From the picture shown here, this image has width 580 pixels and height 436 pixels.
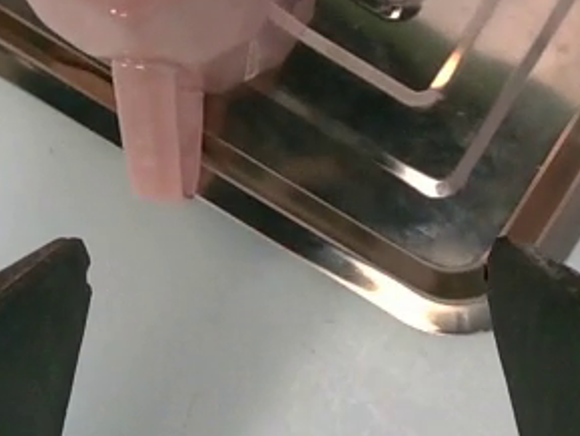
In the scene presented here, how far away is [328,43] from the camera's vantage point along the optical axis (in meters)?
0.268

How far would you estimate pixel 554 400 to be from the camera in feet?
0.372

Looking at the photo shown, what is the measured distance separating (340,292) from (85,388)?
3.78 inches

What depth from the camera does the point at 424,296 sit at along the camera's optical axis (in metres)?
0.270

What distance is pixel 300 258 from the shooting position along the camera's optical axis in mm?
269

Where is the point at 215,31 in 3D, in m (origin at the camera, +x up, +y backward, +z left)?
(0.043, -0.178, 0.017)

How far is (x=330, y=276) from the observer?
10.52 inches

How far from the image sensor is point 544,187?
26.9cm

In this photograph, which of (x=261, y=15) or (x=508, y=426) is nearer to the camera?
(x=261, y=15)

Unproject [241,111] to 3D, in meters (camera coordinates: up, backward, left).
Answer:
(0.037, -0.270, 0.017)

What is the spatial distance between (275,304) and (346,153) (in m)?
0.058

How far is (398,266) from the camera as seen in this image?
0.272 meters

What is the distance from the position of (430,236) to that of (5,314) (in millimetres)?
187

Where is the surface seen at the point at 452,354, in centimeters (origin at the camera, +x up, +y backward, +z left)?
(-4.8, -27.9, -5.7)

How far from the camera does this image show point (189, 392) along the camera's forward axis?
0.281 metres

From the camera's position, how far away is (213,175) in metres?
0.267

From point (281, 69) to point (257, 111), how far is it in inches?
0.66

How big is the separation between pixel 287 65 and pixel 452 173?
6.8cm

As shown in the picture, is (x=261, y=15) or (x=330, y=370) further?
(x=330, y=370)

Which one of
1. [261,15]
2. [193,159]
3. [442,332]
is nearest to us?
[261,15]

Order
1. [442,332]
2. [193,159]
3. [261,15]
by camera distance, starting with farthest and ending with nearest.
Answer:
[442,332], [193,159], [261,15]

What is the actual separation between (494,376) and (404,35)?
124mm

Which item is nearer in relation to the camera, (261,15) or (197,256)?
(261,15)
